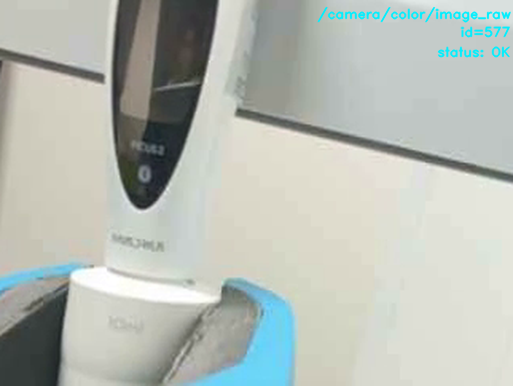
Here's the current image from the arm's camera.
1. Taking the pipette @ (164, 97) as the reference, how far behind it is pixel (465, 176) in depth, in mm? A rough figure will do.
Approx. 255 millimetres.
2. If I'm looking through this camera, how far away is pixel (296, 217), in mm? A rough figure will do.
Approx. 996 millimetres.
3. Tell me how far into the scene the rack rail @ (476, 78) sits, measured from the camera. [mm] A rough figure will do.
Approx. 179 millimetres.
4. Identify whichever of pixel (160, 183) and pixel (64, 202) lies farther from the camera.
Pixel (64, 202).
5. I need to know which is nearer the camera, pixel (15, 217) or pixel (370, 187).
Pixel (370, 187).
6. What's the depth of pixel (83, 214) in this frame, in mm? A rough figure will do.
Approx. 1082 millimetres.
